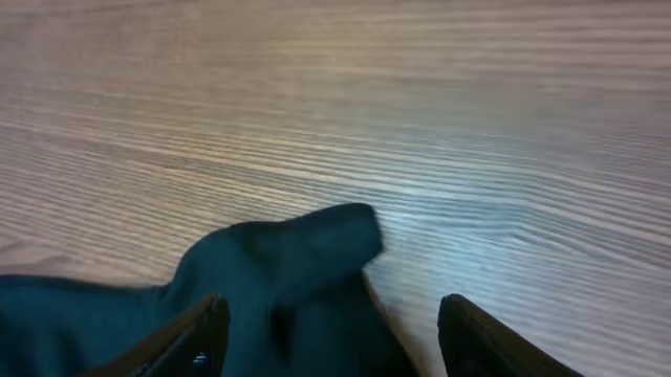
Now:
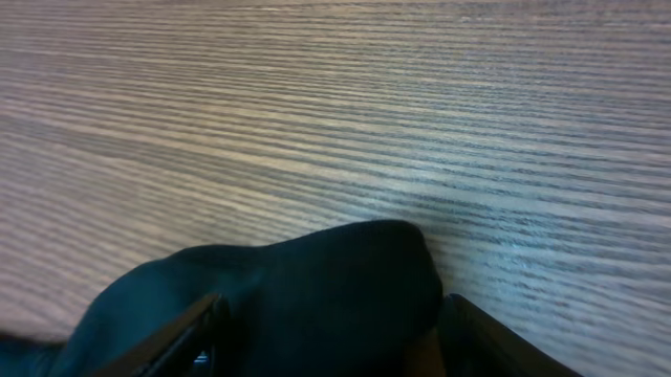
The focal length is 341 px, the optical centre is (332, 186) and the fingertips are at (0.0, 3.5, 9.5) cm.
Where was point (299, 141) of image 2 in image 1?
[301, 158]
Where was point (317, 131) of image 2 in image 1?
[311, 152]
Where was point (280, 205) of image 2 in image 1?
[291, 197]
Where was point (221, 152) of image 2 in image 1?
[252, 165]
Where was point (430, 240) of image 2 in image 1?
[377, 213]
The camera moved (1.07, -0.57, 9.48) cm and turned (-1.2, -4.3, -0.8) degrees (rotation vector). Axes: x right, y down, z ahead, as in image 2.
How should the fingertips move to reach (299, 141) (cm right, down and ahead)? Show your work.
Same point in image 1: (301, 158)
Lens distortion: small
With the camera's turn undone = (301, 158) rotated by (1.2, 4.3, 0.8) degrees = (327, 151)
Parallax in x = 327 − 299 = 28 px
Pixels from centre = 327 − 332 = -5 px
Depth = (focal length × move right − pixels from centre × move ahead) / parallax = (341 × 1.07 − (-5) × 9.48) / 28 = (364.87 − (-47.4)) / 28 = 412.27 / 28 = 14.7 cm
Right of the camera = (x − centre x) × depth / focal length = (299 − 332) × 14.7 / 341 = -1.4 cm
Down from the camera = (y − centre y) × depth / focal length = (141 − 186) × 14.7 / 341 = -1.9 cm
Offset = (right, down, depth) − fingertips = (-1.4, -1.9, 14.7) − (0.0, 3.5, 9.5) = (-1.4, -5.4, 5.2) cm
Between the fingers? no
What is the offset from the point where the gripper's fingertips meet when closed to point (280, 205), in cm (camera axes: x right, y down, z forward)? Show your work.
Same point in image 1: (291, 197)
Lens distortion: small
With the camera's turn undone = (291, 197) rotated by (1.2, 4.3, 0.8) degrees = (317, 189)
Parallax in x = 317 − 280 = 37 px
Pixels from centre = 317 − 332 = -15 px
Depth = (focal length × move right − pixels from centre × move ahead) / parallax = (341 × 1.07 − (-15) × 9.48) / 37 = (364.87 − (-142.2)) / 37 = 507.07 / 37 = 13.7 cm
Right of the camera = (x − centre x) × depth / focal length = (280 − 332) × 13.7 / 341 = -2.1 cm
Down from the camera = (y − centre y) × depth / focal length = (205 − 186) × 13.7 / 341 = 0.8 cm
Offset = (right, down, depth) − fingertips = (-2.1, 0.8, 13.7) − (0.0, 3.5, 9.5) = (-2.1, -2.7, 4.2) cm
Between the fingers? no
